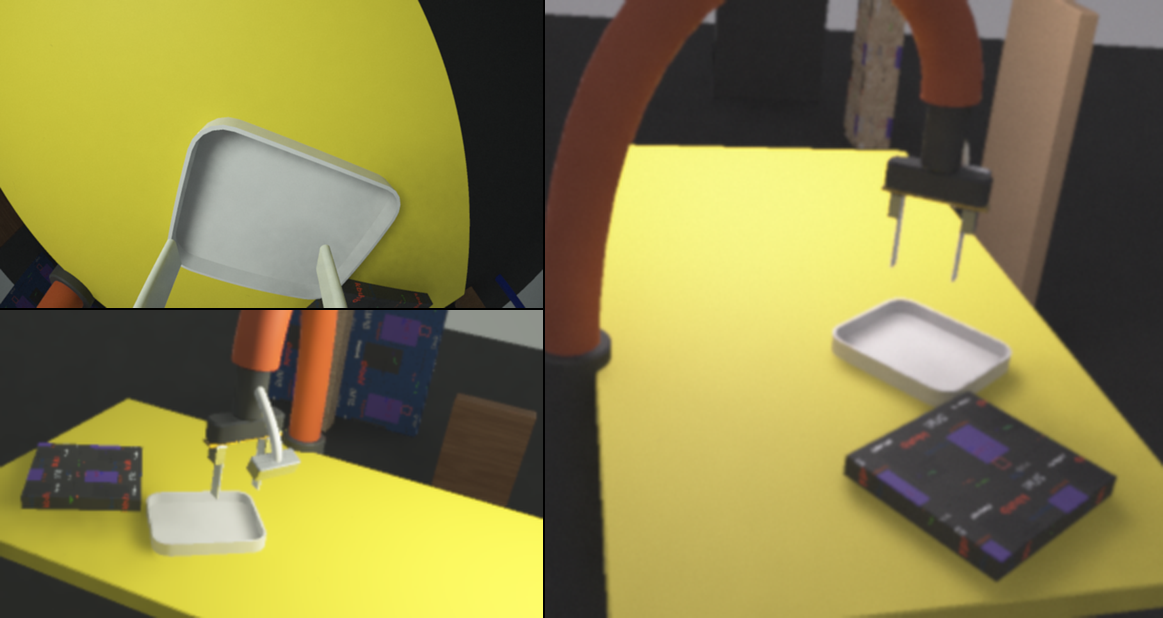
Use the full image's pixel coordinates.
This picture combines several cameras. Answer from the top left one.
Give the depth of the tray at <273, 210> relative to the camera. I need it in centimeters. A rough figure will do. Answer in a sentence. From where the picture was taken, the tray at <273, 210> is about 20 cm away.
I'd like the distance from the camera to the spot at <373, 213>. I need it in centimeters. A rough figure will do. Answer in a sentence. The spot at <373, 213> lies at roughly 20 cm from the camera.
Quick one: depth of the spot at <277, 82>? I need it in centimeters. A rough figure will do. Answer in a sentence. The z-distance from the camera to the spot at <277, 82> is 16 cm.
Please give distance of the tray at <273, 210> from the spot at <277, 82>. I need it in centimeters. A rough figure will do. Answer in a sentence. Between the tray at <273, 210> and the spot at <277, 82>, the distance is 10 cm.
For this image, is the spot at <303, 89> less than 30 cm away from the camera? yes
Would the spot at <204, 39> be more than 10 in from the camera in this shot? no
